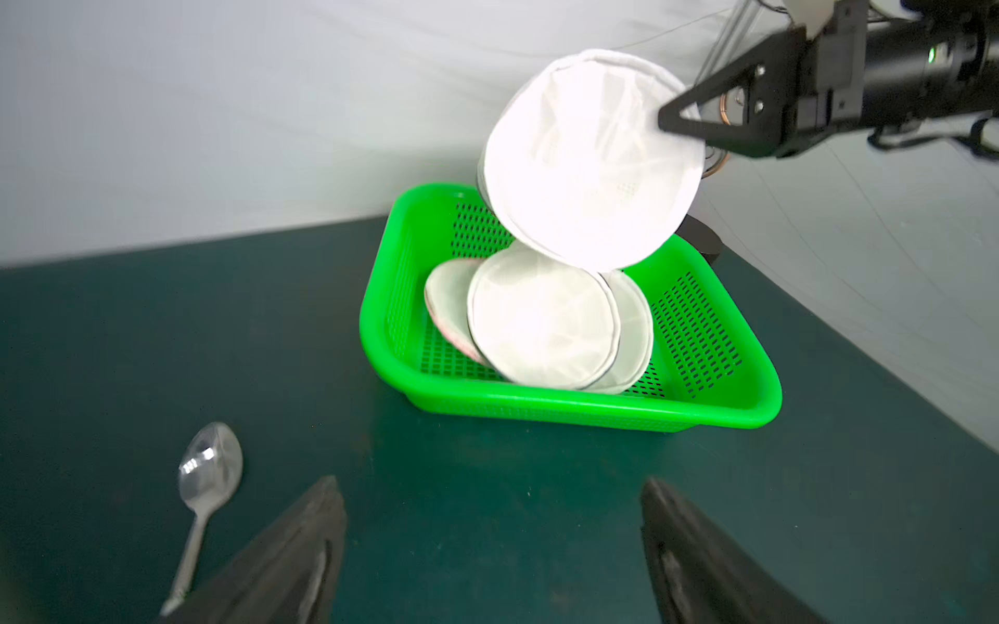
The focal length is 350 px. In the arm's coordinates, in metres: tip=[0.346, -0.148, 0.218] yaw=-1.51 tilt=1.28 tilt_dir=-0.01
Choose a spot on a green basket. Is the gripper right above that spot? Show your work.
Green basket: at (709, 380)
Spot straight below the gripper: (432, 612)
Gap right in the picture ≈ 0.266 m
Gap up in the picture ≈ 0.177 m
Picture right, in the arm's axes = (cos(yaw), sin(yaw)) = (cos(-1.51), sin(-1.51)) = (0.061, -0.998)
Picture up, in the arm's axes = (-sin(yaw), cos(yaw)) = (0.998, 0.061)
Move = gap right · picture right + gap up · picture up = 0.266 · (0.061, -0.998) + 0.177 · (0.998, 0.061) = (0.193, -0.255) m
Goal = tip + move = (0.346, -0.148) + (0.193, -0.255) = (0.539, -0.403) m
Length of the move = √(0.193² + (-0.255)²) = 0.320 m
Lined up (within 0.02 m)? 0.320 ≥ 0.02, so no
